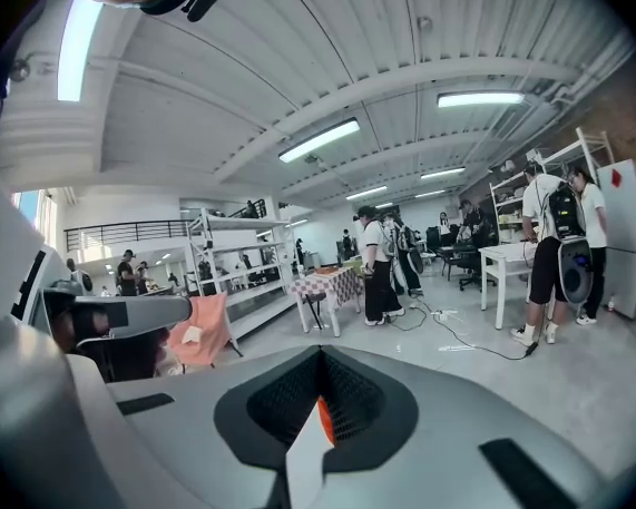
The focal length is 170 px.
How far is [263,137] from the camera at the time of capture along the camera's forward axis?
1939mm

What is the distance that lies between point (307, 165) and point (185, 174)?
2186 mm

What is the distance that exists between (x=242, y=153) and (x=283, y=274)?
252.3 centimetres

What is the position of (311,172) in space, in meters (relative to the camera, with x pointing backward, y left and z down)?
(-3.435, 0.153, -1.793)

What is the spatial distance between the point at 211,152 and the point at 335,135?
1.767 m

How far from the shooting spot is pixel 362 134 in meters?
2.332

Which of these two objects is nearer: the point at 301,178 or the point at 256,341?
the point at 256,341

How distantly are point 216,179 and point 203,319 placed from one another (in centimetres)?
225.8

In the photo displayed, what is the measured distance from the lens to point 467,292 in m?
1.992

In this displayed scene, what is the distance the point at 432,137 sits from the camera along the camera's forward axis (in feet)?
7.903

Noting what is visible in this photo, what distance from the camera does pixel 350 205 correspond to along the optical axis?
4803 mm

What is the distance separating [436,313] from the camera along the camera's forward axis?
1778 millimetres

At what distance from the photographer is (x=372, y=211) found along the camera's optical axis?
6.486 ft

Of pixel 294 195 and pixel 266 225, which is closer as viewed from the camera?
pixel 266 225

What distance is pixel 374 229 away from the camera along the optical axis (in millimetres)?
1843

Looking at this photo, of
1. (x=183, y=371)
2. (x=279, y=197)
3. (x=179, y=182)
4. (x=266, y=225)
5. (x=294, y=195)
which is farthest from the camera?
(x=294, y=195)

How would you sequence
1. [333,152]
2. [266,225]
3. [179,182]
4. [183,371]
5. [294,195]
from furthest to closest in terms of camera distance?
[294,195]
[266,225]
[333,152]
[179,182]
[183,371]

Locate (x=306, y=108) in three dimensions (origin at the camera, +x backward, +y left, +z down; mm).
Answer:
(-1592, 140, -1690)

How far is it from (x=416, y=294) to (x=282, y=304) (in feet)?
7.966

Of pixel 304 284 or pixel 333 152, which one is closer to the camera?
pixel 304 284

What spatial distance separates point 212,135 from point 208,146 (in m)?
0.235

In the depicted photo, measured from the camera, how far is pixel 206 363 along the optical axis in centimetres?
128.4

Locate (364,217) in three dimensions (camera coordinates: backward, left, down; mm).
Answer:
(-2002, -577, -459)
